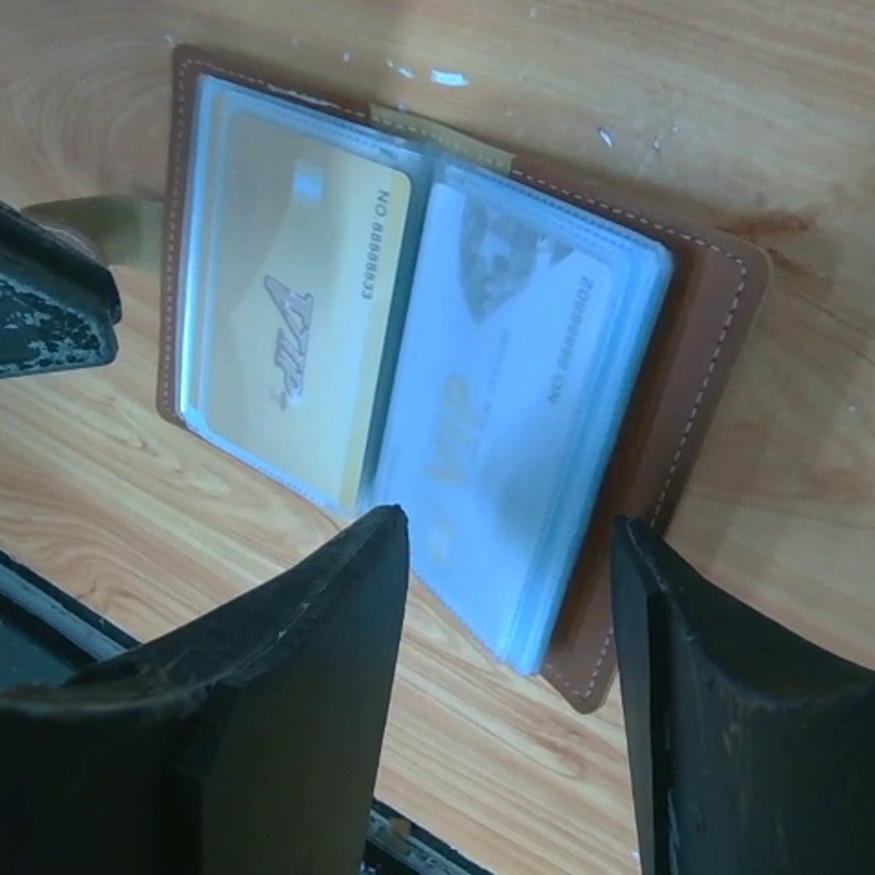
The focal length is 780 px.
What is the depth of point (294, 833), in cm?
8.3
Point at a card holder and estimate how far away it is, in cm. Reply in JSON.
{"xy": [719, 272], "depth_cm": 14.7}
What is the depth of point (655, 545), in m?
0.124
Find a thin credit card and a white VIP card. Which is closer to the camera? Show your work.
Thin credit card: at (301, 183), depth ≈ 17.9 cm
White VIP card: at (536, 287), depth ≈ 15.2 cm
Compare the depths: 15.2 < 17.9
Closer: white VIP card
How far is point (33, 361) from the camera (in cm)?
14.2
